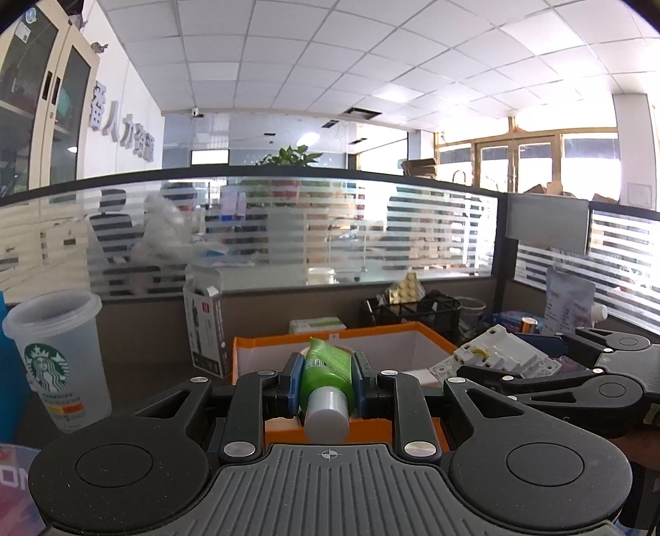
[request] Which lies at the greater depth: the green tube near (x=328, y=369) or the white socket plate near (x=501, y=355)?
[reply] the white socket plate
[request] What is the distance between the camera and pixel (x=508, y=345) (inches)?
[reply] 8in
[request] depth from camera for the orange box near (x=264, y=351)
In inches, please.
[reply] 16in
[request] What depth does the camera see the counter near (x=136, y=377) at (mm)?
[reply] 441mm
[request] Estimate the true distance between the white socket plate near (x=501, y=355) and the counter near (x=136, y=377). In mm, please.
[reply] 536mm
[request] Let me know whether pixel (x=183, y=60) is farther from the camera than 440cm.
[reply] no
